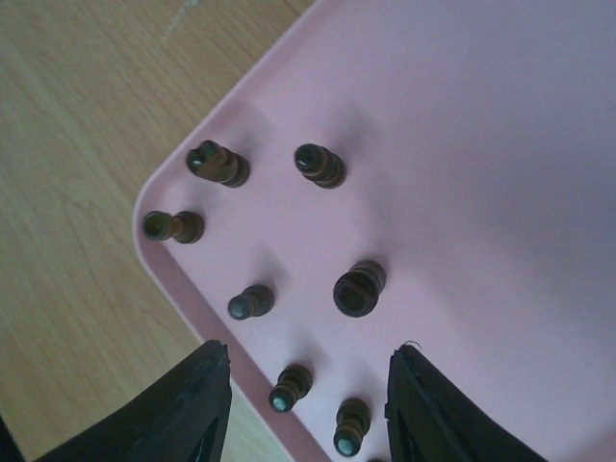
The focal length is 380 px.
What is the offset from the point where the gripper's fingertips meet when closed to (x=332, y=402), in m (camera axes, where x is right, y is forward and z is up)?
(0.010, 0.081, -0.047)

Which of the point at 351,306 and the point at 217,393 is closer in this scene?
the point at 217,393

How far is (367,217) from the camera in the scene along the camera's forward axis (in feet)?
0.571

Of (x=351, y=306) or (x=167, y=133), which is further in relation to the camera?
(x=167, y=133)

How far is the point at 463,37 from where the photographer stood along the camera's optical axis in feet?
0.542

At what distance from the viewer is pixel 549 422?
6.01 inches

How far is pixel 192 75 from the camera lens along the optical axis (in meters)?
0.201

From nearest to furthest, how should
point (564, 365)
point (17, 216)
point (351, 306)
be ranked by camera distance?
point (351, 306), point (564, 365), point (17, 216)

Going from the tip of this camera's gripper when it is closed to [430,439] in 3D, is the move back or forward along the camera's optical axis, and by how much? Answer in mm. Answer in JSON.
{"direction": "back", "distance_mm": 31}

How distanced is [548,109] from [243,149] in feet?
0.452

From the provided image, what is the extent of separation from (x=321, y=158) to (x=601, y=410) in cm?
14.8

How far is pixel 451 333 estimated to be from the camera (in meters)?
0.163

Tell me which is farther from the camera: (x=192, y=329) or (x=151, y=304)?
(x=151, y=304)

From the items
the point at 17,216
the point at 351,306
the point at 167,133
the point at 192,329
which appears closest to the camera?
the point at 351,306

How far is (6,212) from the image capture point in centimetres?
23.2

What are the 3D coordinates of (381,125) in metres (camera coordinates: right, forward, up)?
(0.034, 0.173, 0.048)

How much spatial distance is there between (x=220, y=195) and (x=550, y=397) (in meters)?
0.172

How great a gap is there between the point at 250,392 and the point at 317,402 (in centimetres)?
3.2

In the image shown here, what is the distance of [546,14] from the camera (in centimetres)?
15.7

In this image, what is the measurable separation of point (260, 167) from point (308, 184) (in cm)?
2.6

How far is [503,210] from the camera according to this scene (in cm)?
15.9

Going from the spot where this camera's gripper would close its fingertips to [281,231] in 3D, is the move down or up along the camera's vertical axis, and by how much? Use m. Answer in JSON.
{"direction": "up", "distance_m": 0.033}

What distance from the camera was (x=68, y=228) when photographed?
0.721ft

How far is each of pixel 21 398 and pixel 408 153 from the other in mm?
264

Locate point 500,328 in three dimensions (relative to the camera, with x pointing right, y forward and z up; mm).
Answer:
(81, 158, -42)

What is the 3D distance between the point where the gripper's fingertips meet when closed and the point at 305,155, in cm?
7.6

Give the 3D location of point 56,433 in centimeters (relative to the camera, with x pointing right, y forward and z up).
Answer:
(-14.8, 21.9, -11.9)
